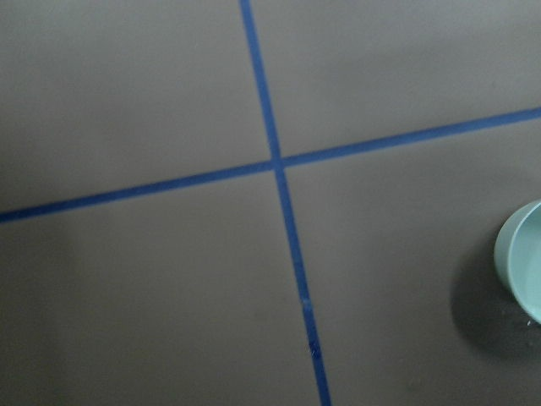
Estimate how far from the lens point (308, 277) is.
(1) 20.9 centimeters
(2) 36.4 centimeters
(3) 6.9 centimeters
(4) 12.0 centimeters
2
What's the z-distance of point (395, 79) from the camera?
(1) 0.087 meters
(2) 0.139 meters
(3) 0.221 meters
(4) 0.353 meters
4
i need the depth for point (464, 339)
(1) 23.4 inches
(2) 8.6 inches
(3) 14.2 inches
3
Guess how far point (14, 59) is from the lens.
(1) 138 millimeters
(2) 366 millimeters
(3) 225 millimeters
2
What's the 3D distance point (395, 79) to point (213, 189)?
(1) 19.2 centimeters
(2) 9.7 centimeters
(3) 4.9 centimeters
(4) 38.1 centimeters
1
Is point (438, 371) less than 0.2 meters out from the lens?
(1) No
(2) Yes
1
